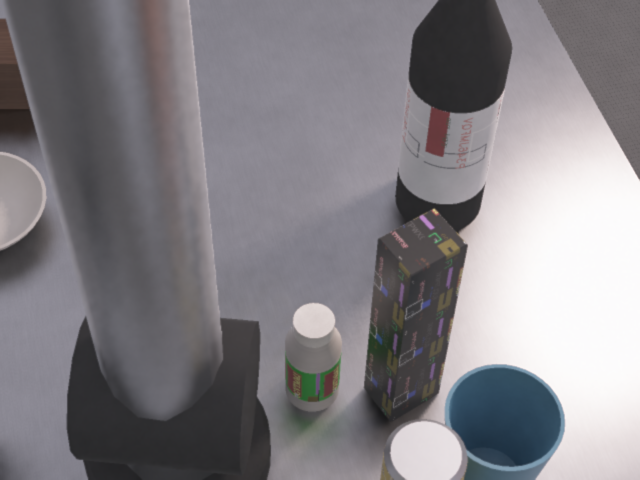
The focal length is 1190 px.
Question: Checking: how far is pixel (638, 186) from my camera right now?
Answer: 106.4 centimeters

Question: Checking: how far is the cup @ (505, 422) from my camera right now?
Answer: 87.3 centimeters

Question: Checking: how far is the bottle @ (312, 358) from my camera right now?
Answer: 86.4 centimeters

